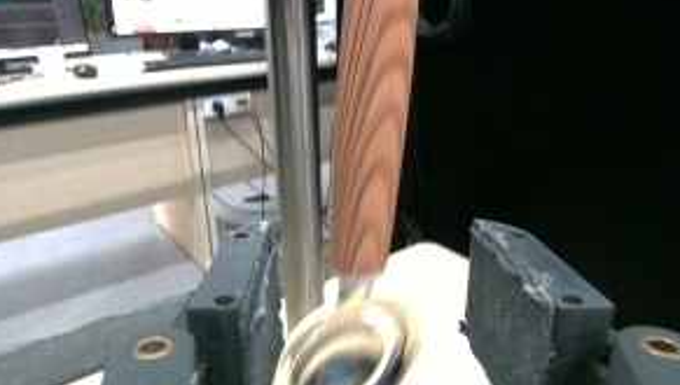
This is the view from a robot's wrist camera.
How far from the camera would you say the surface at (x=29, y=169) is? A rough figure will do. roughly 1.5 meters
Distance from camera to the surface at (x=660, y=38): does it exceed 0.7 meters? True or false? true
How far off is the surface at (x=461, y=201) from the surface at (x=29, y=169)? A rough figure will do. roughly 1.3 meters
